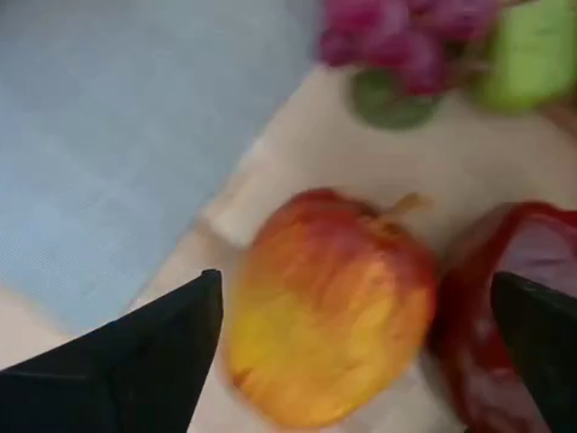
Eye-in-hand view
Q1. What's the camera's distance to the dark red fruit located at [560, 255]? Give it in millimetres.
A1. 137 millimetres

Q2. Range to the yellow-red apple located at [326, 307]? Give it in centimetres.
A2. 12.6 centimetres

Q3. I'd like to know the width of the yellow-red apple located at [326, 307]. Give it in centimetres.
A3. 8.0 centimetres

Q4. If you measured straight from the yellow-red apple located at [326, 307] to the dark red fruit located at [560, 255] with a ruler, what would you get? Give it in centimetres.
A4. 8.5 centimetres

